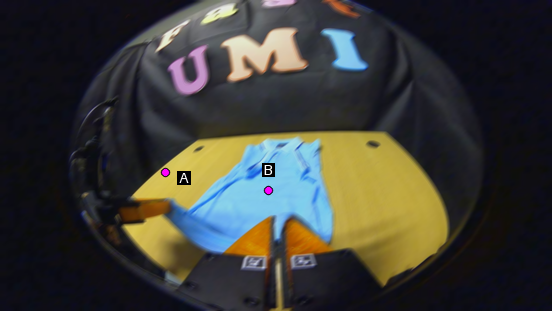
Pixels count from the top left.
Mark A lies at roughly 49cm from the camera.
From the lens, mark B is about 35cm away.
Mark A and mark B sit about 52cm from each other.
